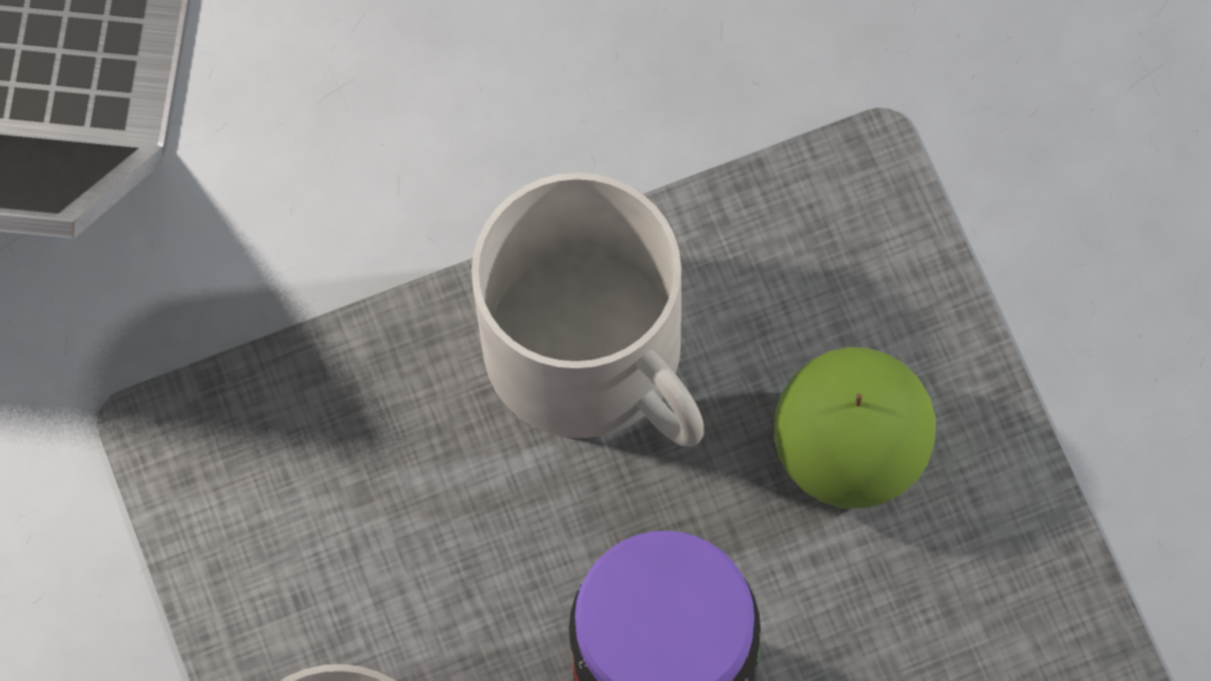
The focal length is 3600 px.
[request] For this image, determine the depth of point [924, 421]. (Unit: metres) Leave out the unit.
[reply] 1.56
[request] How much distance separates the camera from the mug located at [582, 304] (metres)? Leave out the unit.
[reply] 1.63
[request] Where along the depth axis is point [657, 237], counting from the camera (metres)? Leave out the unit.
[reply] 1.57
[request] What's the as-the-crow-flies distance from point [713, 570] to point [657, 237] (metres)? Leave out the unit.
[reply] 0.18
